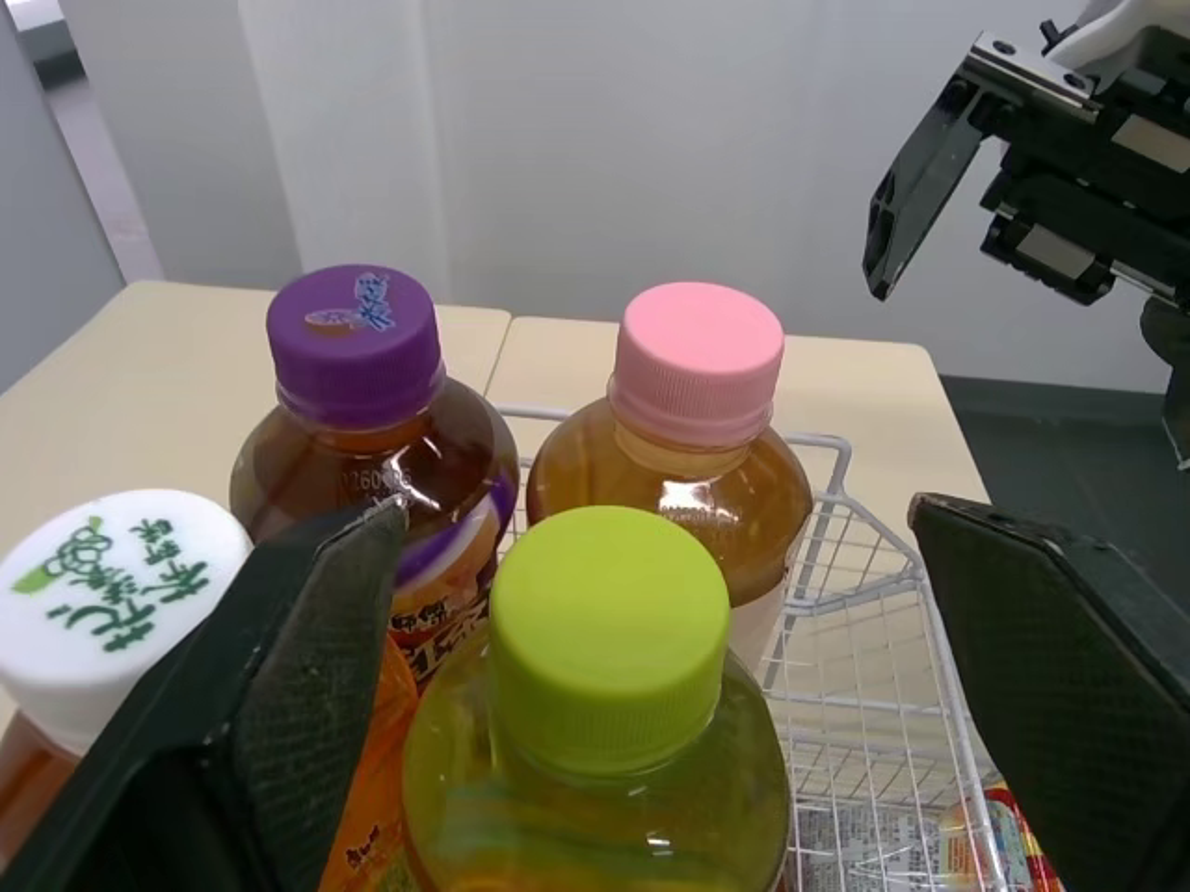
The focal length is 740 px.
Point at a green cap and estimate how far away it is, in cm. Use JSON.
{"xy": [607, 634], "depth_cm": 7.8}
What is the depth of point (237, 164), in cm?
73.8
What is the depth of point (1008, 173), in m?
0.187
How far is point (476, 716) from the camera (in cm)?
10.2
